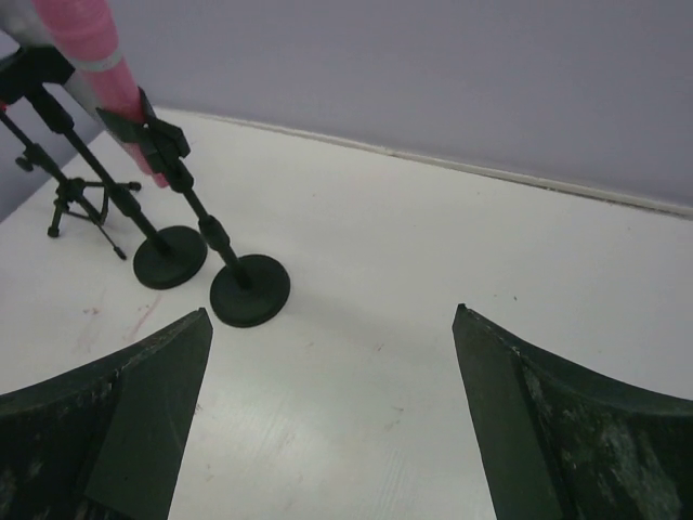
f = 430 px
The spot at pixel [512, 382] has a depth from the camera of 0.10 metres.
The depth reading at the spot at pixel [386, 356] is 0.50 metres.
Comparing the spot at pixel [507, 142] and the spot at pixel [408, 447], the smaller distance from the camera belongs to the spot at pixel [408, 447].
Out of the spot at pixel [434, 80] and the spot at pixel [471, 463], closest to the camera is the spot at pixel [471, 463].
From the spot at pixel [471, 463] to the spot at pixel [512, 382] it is 0.38 metres.
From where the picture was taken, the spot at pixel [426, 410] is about 0.46 metres away.
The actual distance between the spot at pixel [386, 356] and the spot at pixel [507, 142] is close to 0.36 metres.
